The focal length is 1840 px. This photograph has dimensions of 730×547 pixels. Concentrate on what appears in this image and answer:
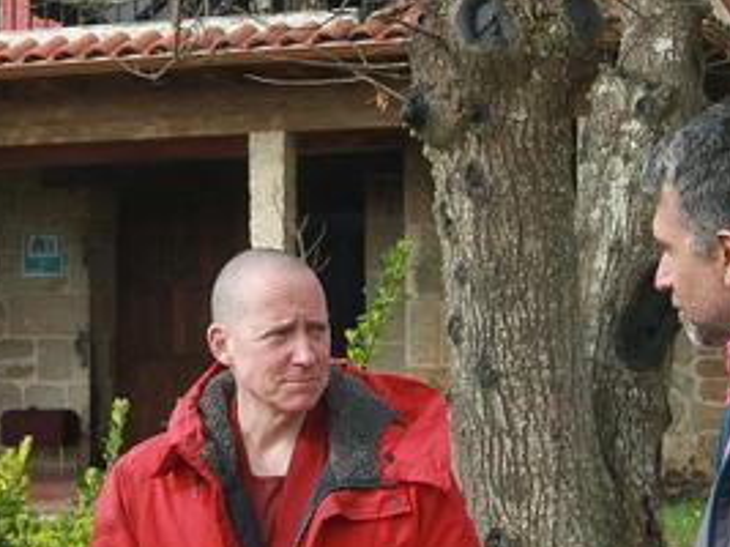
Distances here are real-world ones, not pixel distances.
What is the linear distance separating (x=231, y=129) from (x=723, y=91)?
367 centimetres

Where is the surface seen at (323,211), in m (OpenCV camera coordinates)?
(-0.33, -0.49, 14.75)

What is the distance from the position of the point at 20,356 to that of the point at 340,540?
12596mm

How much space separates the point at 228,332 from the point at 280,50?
7.92m

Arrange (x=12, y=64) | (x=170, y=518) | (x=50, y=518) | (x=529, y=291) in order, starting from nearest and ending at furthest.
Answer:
(x=170, y=518)
(x=50, y=518)
(x=529, y=291)
(x=12, y=64)

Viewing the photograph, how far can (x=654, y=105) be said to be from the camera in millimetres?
7635

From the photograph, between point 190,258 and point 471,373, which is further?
point 190,258

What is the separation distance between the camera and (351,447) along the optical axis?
2.93 meters

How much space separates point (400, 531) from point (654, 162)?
0.74m

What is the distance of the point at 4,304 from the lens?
602 inches

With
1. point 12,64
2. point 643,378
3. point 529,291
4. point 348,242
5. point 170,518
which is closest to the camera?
point 170,518

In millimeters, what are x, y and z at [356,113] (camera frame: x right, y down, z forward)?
(-61, -1011, 11819)

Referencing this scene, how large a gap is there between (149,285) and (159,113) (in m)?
3.33

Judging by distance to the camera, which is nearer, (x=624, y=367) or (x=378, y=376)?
(x=378, y=376)

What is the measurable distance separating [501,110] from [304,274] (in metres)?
3.51

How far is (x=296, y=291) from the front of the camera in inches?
117

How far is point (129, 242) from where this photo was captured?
15.3m

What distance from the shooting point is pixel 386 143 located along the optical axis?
42.7ft

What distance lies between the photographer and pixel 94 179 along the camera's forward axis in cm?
1513

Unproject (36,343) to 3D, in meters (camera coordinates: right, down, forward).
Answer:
(-2.73, 0.58, 15.15)

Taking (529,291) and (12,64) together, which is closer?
(529,291)

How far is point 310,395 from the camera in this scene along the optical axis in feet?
9.69

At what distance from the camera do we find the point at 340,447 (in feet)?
9.64
